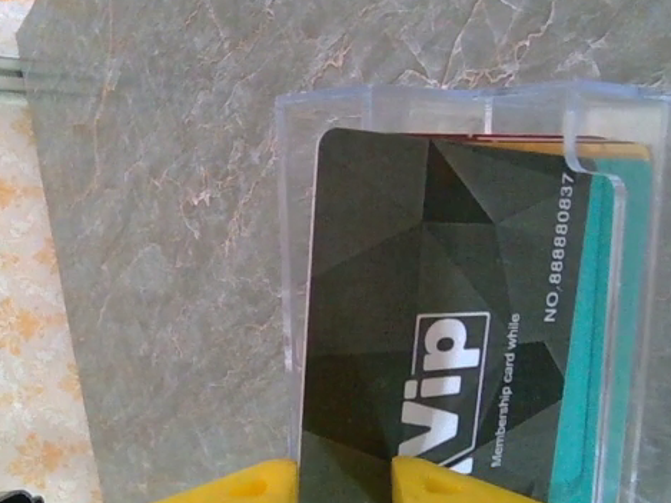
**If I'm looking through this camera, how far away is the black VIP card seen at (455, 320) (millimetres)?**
around 89 millimetres

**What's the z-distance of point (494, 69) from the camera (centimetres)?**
around 18.0 centimetres

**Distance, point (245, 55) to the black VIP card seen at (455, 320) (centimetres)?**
around 22.5 centimetres

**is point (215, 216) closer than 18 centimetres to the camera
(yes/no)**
no

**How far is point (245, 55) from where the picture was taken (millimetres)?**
around 277 millimetres

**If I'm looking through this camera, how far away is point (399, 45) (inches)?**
around 8.1 inches

